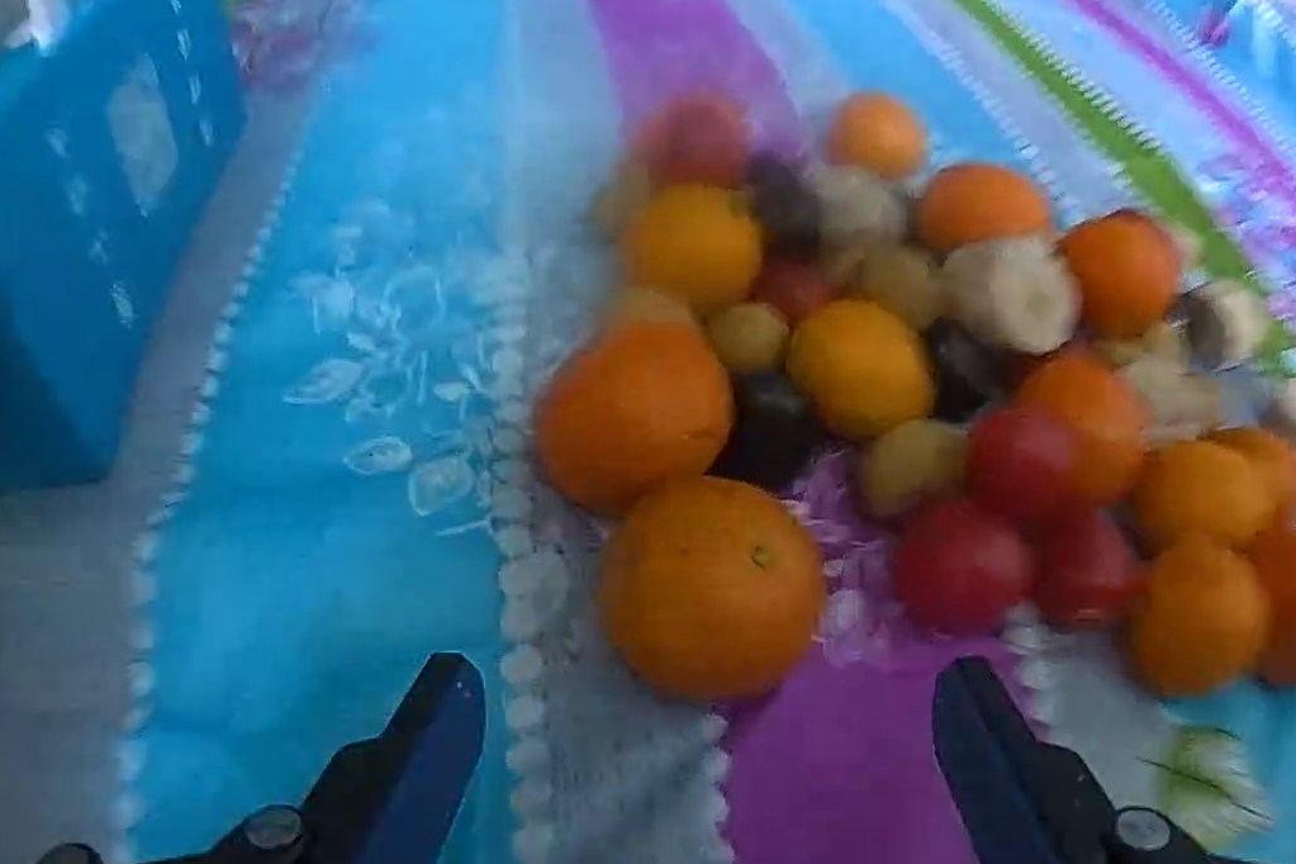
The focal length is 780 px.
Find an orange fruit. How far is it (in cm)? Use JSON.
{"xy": [711, 588], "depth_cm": 13.1}
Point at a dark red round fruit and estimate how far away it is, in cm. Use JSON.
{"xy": [964, 565], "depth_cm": 15.7}
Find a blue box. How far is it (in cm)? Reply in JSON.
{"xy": [63, 217], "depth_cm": 11.9}
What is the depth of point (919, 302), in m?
0.195
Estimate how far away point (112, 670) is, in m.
0.120
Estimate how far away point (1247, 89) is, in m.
0.477
